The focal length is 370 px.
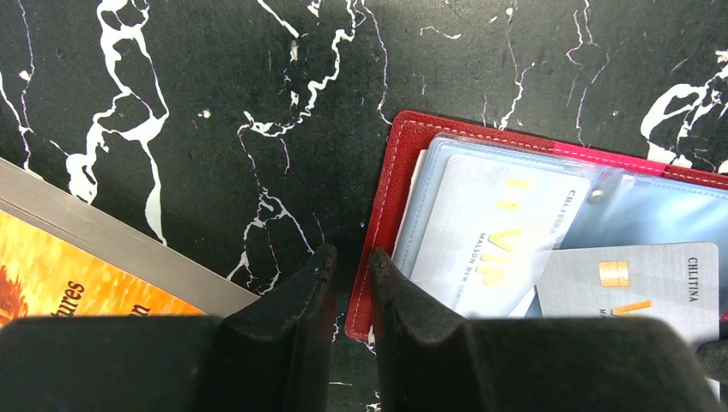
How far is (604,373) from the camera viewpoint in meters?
0.030

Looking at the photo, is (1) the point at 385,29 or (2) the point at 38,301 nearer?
(1) the point at 385,29

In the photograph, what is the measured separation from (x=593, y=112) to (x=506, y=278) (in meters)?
0.068

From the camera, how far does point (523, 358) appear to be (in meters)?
0.031

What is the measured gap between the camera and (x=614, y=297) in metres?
0.151

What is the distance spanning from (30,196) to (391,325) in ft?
0.462

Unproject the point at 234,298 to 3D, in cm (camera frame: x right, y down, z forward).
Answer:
(-5.1, 3.7, 15.4)

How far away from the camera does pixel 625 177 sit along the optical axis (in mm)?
134

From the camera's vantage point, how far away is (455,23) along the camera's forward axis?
118 millimetres

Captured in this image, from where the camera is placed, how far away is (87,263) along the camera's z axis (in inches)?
5.15

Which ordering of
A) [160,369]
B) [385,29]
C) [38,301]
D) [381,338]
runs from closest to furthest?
[160,369] < [381,338] < [385,29] < [38,301]

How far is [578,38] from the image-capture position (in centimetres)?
11.9

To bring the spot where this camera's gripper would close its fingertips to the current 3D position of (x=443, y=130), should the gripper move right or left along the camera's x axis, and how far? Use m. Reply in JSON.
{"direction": "right", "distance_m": 0.033}

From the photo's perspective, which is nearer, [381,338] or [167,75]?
[381,338]

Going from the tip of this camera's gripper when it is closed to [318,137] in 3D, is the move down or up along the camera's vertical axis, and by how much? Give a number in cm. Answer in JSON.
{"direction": "up", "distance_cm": 4.4}

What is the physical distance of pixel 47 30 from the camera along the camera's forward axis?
119mm

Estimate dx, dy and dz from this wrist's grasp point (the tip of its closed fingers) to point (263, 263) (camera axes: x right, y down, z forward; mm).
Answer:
(-37, 5, 7)

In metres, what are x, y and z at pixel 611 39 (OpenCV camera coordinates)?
(0.083, -0.055, 0.119)

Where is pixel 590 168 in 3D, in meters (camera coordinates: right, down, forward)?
(0.083, -0.015, 0.131)

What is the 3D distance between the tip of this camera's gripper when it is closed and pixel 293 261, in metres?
0.026

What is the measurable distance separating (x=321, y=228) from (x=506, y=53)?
9.1 cm

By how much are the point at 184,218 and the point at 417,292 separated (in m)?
0.101

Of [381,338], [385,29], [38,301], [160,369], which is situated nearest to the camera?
[160,369]

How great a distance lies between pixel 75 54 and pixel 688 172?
0.726ft

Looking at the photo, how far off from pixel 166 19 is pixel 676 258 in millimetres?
204

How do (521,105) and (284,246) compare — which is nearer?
(521,105)

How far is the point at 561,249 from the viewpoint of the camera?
14.3 centimetres
